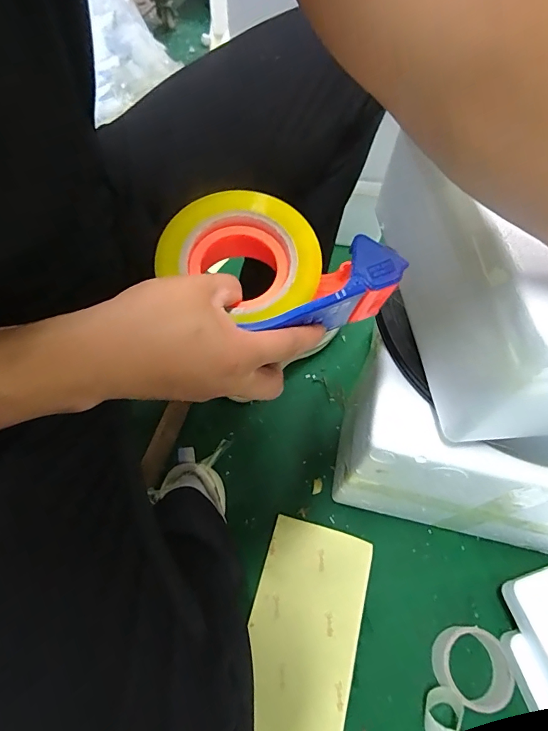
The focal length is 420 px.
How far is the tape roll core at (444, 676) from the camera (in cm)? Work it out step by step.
Edges: (476, 626), (476, 712)
True size: about 11.1 cm
Size in pixels = 712 - 626 = 86 px
Depth = focal length * true size / size in pixels = 420 * 11.1 / 86 = 54.2 cm
